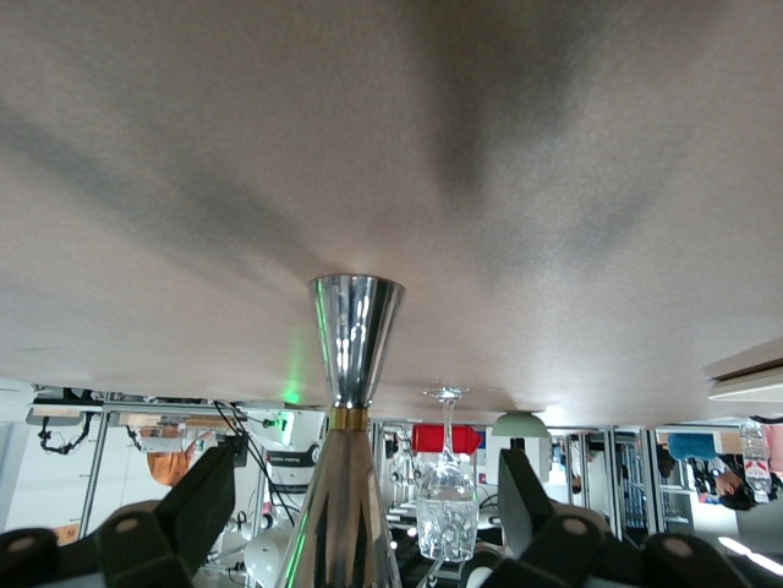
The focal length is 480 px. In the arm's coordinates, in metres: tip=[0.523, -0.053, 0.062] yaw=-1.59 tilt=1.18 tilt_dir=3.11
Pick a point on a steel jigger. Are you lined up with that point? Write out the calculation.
Steel jigger: at (352, 368)
Going straight down, the gripper lands at: (365, 478)
Offset right in the image ≈ -0.007 m
Offset up in the image ≈ -0.004 m
Image right, in the arm's axes = (cos(yaw), sin(yaw)) = (cos(-1.59), sin(-1.59)) = (-0.019, -1.000)
Image up, in the arm's axes = (-sin(yaw), cos(yaw)) = (1.000, -0.019)
Move = offset right × image right + offset up × image up = -0.007 × (-0.019, -1.000) + (-0.004) × (1.000, -0.019) = (-0.004, 0.007) m
Target = tip + move = (0.523, -0.053) + (-0.004, 0.007) = (0.519, -0.046) m
Distance to move = √((-0.004)² + 0.007²) = 0.008 m
Lined up (within 0.02 m)? 0.008 < 0.02, so yes
